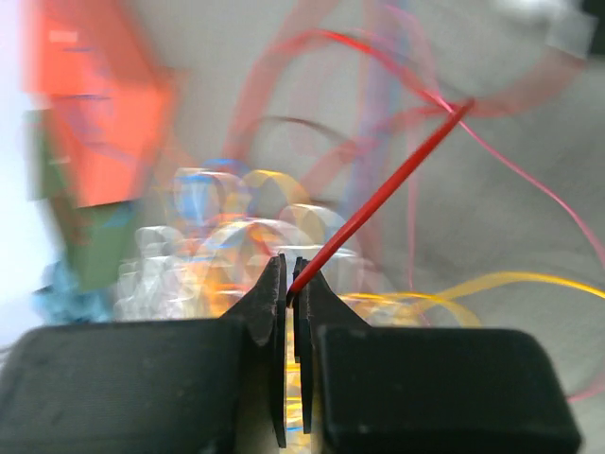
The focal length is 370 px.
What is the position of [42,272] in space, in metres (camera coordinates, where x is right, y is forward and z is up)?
(-0.538, 0.753, -0.095)

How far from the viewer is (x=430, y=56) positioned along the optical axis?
168 mm

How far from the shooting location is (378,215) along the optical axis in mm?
204

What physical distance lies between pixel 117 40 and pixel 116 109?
73 millimetres

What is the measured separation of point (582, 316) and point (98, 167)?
41.8cm

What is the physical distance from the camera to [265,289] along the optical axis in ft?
0.355

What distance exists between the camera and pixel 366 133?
0.200 meters

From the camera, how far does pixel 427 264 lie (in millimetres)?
189

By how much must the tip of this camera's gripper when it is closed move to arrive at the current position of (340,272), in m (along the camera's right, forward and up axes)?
(0.026, 0.082, -0.011)

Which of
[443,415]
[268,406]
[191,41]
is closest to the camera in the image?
[443,415]

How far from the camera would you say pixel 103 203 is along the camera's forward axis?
1.457 ft

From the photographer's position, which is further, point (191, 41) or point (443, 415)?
point (191, 41)

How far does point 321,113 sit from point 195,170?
159 millimetres

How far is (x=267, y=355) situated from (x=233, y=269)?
257 millimetres

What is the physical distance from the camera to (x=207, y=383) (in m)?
0.037

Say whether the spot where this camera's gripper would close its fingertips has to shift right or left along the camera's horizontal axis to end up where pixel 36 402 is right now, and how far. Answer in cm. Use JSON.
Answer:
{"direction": "left", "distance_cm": 1.9}

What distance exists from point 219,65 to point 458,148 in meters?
0.195

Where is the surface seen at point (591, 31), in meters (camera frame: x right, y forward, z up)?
(0.099, 0.127, 0.067)

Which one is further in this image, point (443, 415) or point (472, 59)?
point (472, 59)

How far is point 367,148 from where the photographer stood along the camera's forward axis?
0.660ft

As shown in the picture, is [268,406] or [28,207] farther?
[28,207]

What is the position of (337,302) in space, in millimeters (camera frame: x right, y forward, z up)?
(9, 99, -20)

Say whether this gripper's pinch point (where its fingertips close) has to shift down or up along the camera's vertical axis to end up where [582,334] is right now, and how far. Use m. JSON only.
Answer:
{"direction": "down", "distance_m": 0.025}

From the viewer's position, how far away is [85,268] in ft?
1.634

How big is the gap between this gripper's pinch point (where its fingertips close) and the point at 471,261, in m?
0.084

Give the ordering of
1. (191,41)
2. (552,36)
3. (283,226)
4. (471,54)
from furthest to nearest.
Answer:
1. (191,41)
2. (283,226)
3. (471,54)
4. (552,36)

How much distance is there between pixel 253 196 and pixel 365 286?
4.41 inches
